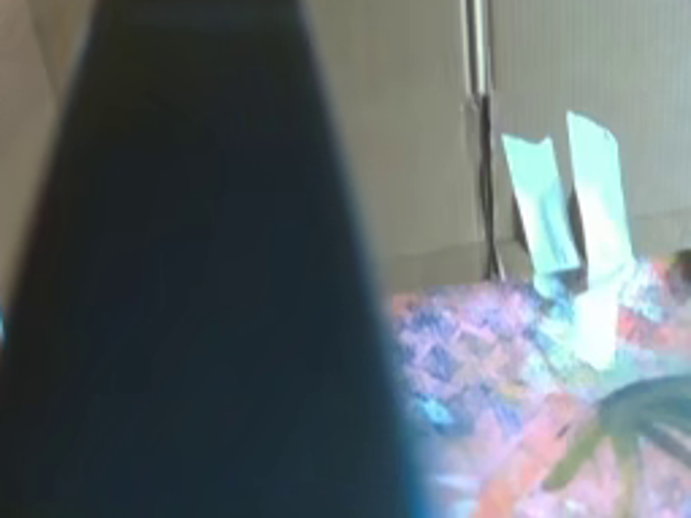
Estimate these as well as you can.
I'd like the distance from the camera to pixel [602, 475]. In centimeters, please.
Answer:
120.6
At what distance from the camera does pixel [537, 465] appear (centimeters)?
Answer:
118.6
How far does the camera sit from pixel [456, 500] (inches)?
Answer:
47.1
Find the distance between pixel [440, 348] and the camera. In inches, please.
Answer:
42.8
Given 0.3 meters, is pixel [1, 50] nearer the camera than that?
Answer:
nope
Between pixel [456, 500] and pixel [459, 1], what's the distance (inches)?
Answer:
25.5
